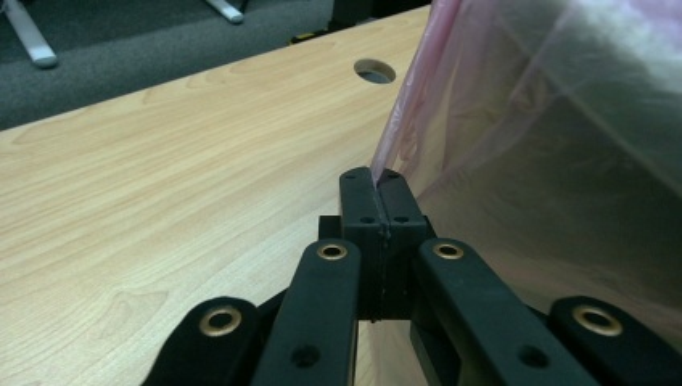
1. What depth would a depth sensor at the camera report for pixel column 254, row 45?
The depth is 1.557 metres.
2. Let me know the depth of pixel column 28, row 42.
It's roughly 1.235 metres from the lens.
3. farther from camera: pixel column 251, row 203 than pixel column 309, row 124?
No.
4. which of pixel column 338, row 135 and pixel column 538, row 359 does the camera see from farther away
It would be pixel column 338, row 135.
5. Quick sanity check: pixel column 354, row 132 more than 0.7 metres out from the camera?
No.
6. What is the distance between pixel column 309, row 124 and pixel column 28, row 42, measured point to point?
Estimated: 1.493 metres.
